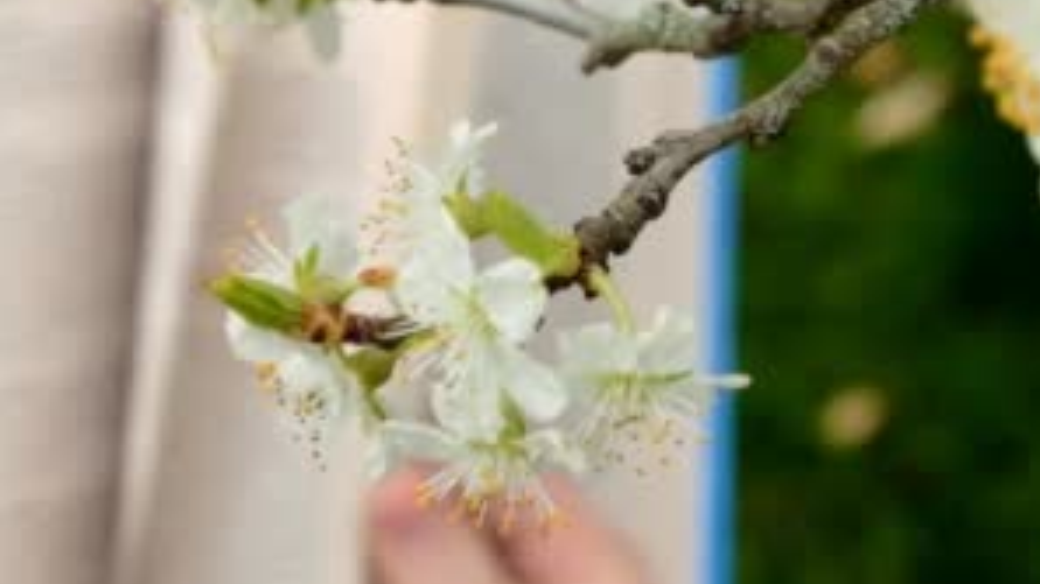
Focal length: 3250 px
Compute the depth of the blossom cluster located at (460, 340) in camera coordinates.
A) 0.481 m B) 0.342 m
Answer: A
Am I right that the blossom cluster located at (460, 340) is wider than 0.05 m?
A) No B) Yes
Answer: B
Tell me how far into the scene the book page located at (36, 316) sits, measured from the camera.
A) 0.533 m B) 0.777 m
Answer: B
